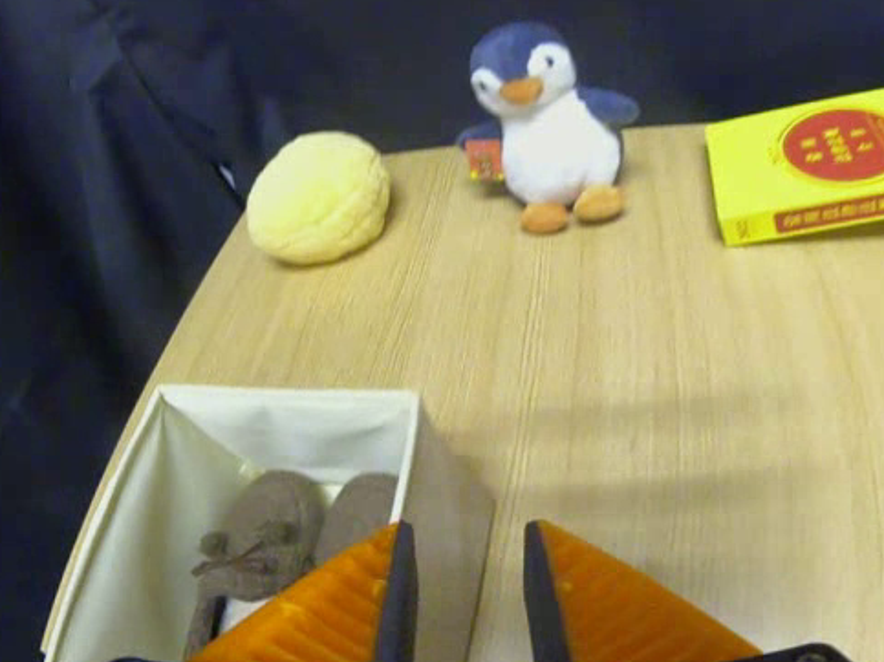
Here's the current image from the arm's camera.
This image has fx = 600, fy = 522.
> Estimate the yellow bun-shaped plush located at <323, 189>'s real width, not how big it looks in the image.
151 mm
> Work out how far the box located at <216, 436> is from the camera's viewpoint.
380 mm
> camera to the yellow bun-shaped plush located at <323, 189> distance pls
590 mm
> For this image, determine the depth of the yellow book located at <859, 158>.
458 mm
